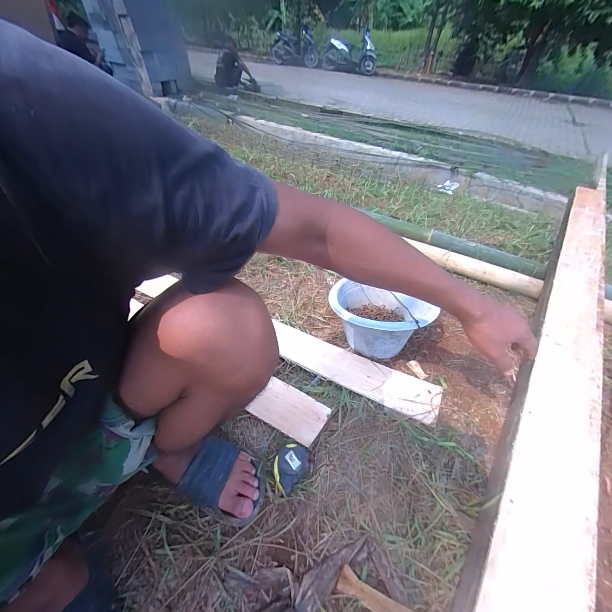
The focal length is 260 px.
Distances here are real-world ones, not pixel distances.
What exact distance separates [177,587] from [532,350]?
0.66 meters

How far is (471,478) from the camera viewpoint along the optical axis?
0.50 metres

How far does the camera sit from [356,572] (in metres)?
0.43

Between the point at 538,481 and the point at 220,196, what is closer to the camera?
the point at 220,196

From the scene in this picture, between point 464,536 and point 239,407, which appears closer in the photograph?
point 239,407

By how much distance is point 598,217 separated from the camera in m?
1.06

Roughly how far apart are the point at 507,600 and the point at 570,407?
0.37m

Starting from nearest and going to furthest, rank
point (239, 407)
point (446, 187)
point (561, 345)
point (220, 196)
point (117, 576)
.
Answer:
point (220, 196) → point (239, 407) → point (117, 576) → point (561, 345) → point (446, 187)

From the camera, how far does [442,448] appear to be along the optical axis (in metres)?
0.52

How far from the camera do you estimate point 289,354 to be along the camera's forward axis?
691mm

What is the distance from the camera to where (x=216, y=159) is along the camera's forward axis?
8.17 inches

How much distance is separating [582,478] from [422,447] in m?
0.25

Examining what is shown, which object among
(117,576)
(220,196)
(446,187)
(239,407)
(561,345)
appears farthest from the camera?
(446,187)

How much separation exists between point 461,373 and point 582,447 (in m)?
0.23

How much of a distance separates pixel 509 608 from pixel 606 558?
240mm

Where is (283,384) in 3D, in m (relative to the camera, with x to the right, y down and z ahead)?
(-0.055, 0.193, 0.650)

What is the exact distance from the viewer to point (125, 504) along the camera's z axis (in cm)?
47.1

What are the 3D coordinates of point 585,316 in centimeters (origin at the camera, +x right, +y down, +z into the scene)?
(72.8, 2.8, 68.7)

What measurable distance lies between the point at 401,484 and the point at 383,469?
0.04m

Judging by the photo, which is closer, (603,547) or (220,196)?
(220,196)

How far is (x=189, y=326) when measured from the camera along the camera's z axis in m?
0.21

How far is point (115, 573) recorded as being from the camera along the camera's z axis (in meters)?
0.42

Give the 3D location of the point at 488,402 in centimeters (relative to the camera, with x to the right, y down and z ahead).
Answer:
(40.9, 21.7, 59.2)
